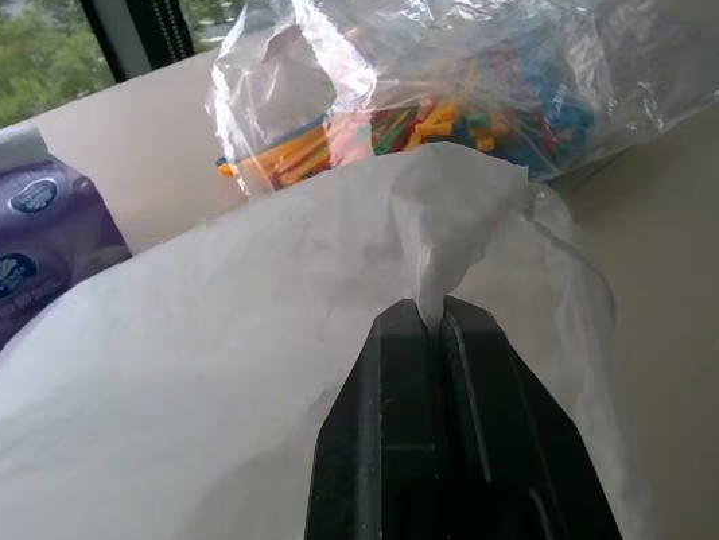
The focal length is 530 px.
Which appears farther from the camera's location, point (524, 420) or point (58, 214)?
point (58, 214)

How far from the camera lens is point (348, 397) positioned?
70mm

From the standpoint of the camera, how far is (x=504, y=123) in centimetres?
30.0

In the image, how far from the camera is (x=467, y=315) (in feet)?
0.268

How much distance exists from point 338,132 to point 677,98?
0.734 ft

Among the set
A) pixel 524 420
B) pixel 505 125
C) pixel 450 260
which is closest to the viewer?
pixel 524 420

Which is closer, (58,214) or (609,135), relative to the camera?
(58,214)

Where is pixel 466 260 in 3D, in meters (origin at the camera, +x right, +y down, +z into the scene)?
(0.020, -0.002, 0.097)

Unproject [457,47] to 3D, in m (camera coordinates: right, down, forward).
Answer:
(0.063, -0.142, 0.340)

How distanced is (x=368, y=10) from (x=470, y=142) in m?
0.126

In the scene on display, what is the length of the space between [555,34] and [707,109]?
11.1 cm

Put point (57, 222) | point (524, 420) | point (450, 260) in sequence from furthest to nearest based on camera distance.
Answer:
point (57, 222)
point (450, 260)
point (524, 420)

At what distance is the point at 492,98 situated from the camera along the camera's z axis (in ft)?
1.011

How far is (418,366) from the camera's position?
2.75 inches

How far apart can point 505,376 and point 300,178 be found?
0.260m

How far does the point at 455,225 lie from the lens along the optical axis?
0.336ft

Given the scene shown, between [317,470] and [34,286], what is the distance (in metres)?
0.191

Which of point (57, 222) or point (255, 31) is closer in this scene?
point (57, 222)

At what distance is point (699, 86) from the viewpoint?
34.5 cm

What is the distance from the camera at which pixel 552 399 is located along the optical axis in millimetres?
66

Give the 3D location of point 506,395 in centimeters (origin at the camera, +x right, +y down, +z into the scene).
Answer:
(1.8, 1.6, 6.5)

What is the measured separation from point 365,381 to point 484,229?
0.050 m

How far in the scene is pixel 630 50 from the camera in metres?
0.362
